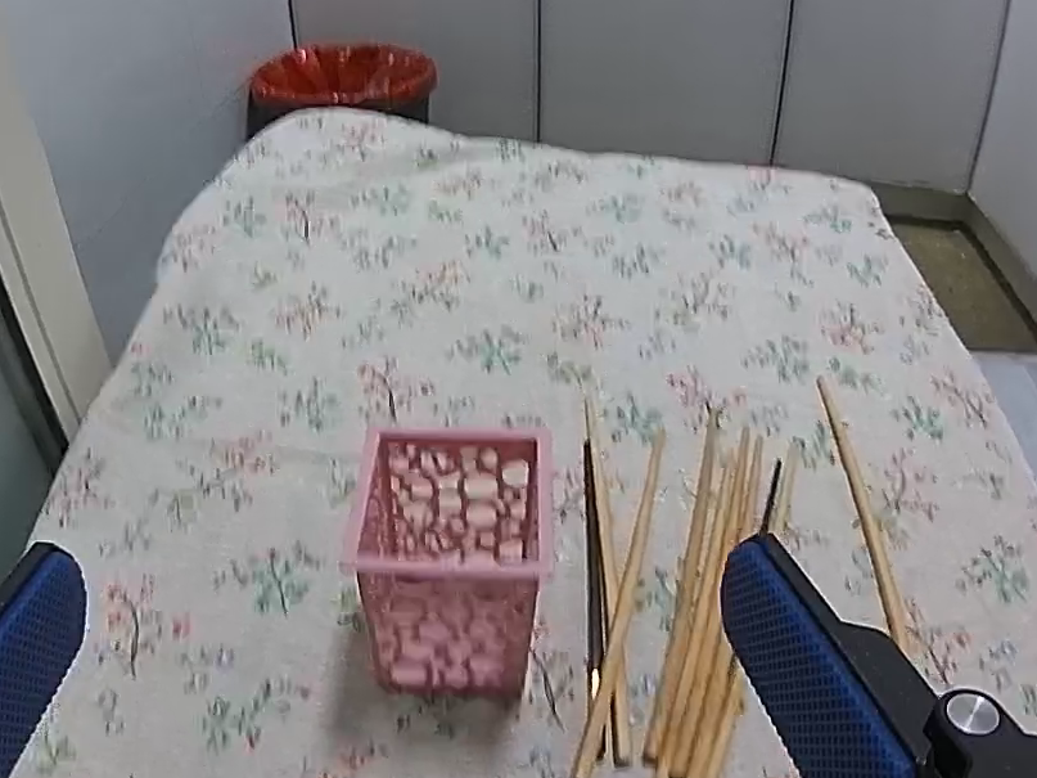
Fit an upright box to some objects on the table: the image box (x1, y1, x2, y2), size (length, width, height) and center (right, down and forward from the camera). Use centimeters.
- pink plastic basket: [343, 428, 553, 697]; [8.0, 7.6, 9.8]; [-2.7, 7.8, 33.7] cm

